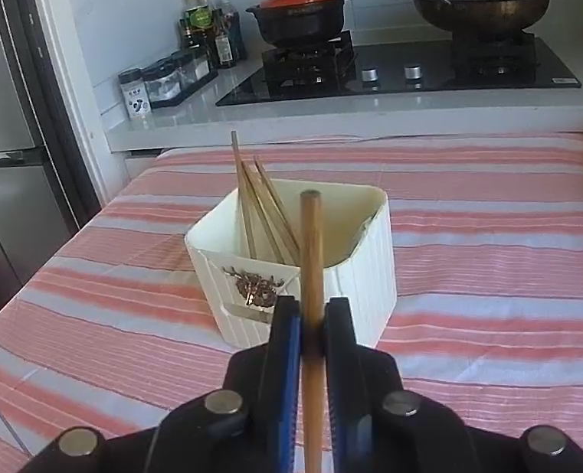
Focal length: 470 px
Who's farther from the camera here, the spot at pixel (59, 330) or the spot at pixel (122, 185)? My answer is the spot at pixel (122, 185).
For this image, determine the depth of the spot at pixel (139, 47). About 42.6 in from the camera.
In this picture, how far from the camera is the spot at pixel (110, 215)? Roughly 29.7 in from the viewpoint.
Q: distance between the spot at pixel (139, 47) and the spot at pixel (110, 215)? 21.8 in or so.
